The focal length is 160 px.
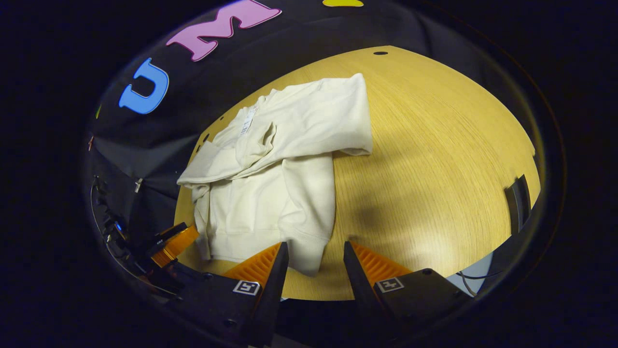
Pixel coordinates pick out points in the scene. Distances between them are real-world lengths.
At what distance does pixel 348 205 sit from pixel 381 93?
0.249m

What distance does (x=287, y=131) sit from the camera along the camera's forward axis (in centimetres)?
28.2

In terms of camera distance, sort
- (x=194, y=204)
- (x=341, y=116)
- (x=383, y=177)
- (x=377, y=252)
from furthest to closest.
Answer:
(x=194, y=204) → (x=341, y=116) → (x=383, y=177) → (x=377, y=252)

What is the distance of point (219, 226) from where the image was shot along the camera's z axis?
264 millimetres

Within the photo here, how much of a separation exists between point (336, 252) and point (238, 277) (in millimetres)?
114

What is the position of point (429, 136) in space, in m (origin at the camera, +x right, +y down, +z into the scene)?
(0.166, -0.066, 0.160)

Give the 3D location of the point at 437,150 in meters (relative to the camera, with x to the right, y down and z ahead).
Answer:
(0.167, -0.041, 0.148)

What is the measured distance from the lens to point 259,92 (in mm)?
543

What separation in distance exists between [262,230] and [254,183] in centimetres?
9.8

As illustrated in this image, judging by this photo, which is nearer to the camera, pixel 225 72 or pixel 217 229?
pixel 217 229

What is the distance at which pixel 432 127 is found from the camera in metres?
0.161

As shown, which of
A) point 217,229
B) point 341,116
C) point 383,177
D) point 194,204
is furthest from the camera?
point 194,204

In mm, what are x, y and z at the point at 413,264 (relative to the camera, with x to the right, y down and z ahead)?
(108, 102, 110)

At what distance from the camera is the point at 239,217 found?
0.240 m

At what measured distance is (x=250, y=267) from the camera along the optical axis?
0.308 feet

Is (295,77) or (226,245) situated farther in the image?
(295,77)

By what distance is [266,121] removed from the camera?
0.350m

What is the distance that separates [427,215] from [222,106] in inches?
33.06

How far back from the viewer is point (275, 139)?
0.943 ft

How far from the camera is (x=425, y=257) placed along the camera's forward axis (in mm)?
106

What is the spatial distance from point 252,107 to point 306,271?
53.8cm

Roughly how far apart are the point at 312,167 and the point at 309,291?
0.185 m
